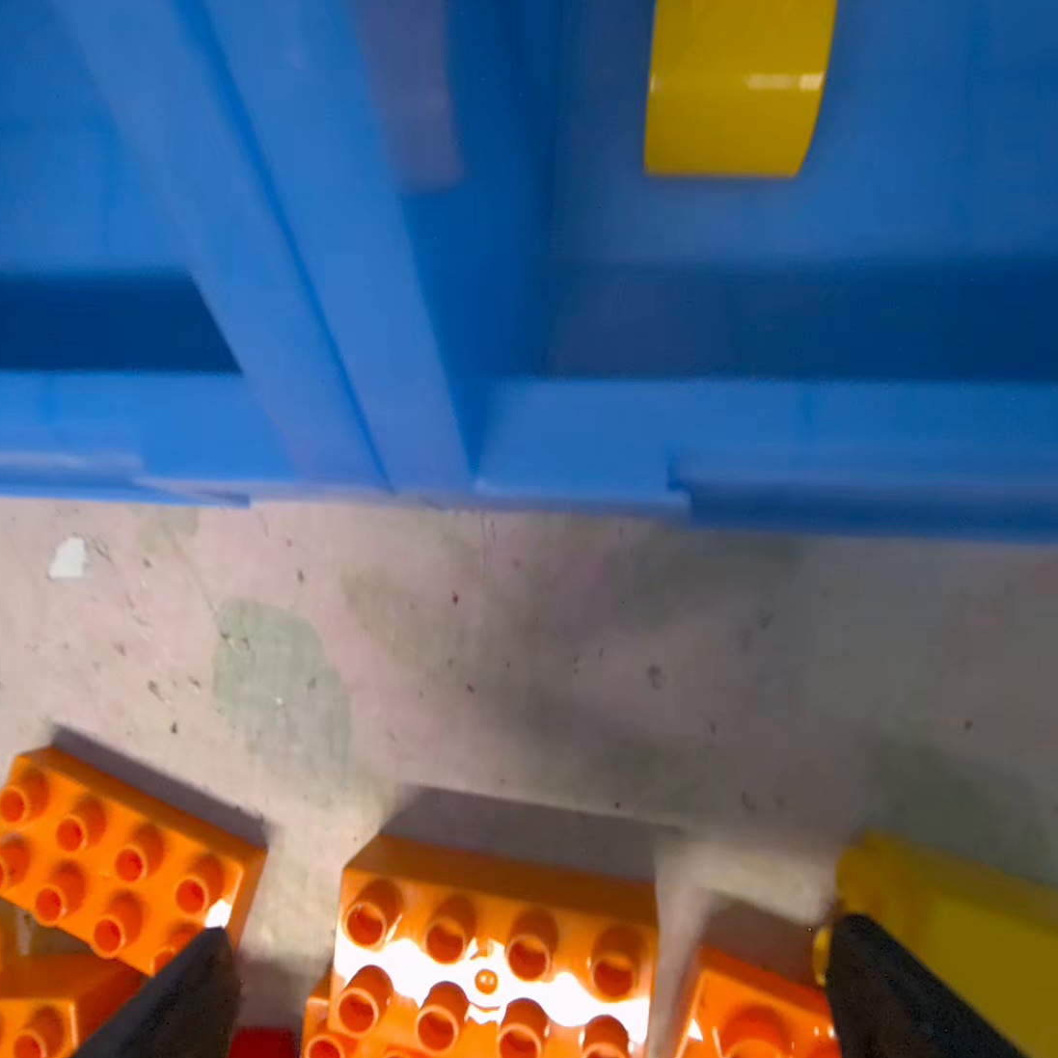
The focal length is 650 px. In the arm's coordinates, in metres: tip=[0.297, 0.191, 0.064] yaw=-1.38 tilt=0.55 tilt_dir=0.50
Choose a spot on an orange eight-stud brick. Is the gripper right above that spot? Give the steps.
Orange eight-stud brick: pixel (492, 939)
Spot straight below the gripper: (561, 830)
Error right in the image ≈ -0.012 m
Error up in the image ≈ -0.015 m
Image right, in the arm's axes = (cos(yaw), sin(yaw)) = (cos(-1.38), sin(-1.38)) = (0.190, -0.982)
Image up, in the arm's axes = (-sin(yaw), cos(yaw)) = (0.982, 0.190)
Move = error right · image right + error up · image up = -0.012 · (0.190, -0.982) + (-0.015) · (0.982, 0.190) = (-0.017, 0.009) m
Goal = tip + move = (0.297, 0.191) + (-0.017, 0.009) = (0.280, 0.200) m
Length of the move = √((-0.017)² + 0.009²) = 0.019 m
Lined up (within 0.02 m)? 0.019 < 0.02, so yes
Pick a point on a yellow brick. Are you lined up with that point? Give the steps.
Yellow brick: pixel (1017, 968)
Spot straight below the gripper: (561, 830)
Error right in the image ≈ 0.077 m
Error up in the image ≈ -0.007 m
Image right, in the arm's axes = (cos(yaw), sin(yaw)) = (cos(-1.38), sin(-1.38)) = (0.190, -0.982)
Image up, in the arm's axes = (-sin(yaw), cos(yaw)) = (0.982, 0.190)
Move = error right · image right + error up · image up = 0.077 · (0.190, -0.982) + (-0.007) · (0.982, 0.190) = (0.008, -0.077) m
Goal = tip + move = (0.297, 0.191) + (0.008, -0.077) = (0.305, 0.114) m
Length of the move = √(0.008² + (-0.077)²) = 0.077 m
Lined up (within 0.02 m)? 0.077 ≥ 0.02, so no
